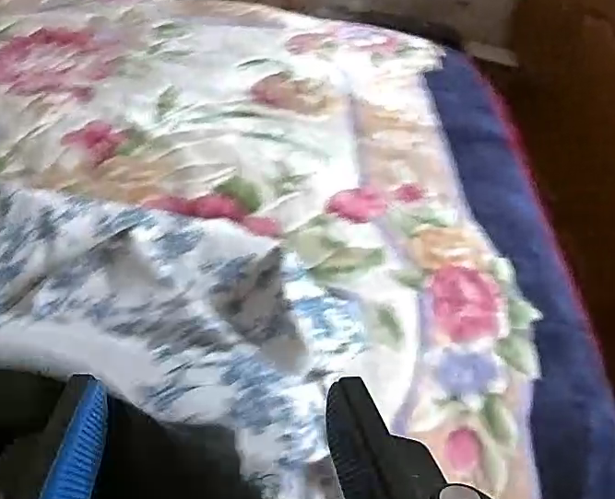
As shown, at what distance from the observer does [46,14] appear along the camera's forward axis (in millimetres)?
1079

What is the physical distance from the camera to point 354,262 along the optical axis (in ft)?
2.293

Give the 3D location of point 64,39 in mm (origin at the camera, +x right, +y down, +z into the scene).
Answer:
(-472, -423, 1008)

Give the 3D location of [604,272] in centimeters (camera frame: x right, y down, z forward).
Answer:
(75.1, 5.9, 129.9)

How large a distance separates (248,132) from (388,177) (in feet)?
0.737

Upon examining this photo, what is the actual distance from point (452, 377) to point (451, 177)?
0.378 m

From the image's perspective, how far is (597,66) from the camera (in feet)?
4.419

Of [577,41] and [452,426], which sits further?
[577,41]

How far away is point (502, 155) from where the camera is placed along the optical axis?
97.4 centimetres

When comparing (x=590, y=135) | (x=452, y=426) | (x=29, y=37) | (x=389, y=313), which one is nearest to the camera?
(x=452, y=426)

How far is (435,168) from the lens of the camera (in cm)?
89.0

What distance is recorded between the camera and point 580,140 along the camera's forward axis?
4.703 ft

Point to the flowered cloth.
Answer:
(35,247)

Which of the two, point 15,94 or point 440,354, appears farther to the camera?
point 15,94

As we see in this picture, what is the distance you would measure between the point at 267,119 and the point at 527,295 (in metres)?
0.481

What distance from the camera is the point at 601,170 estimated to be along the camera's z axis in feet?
4.390

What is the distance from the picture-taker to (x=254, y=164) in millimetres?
808

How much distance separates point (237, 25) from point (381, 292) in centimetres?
74.3
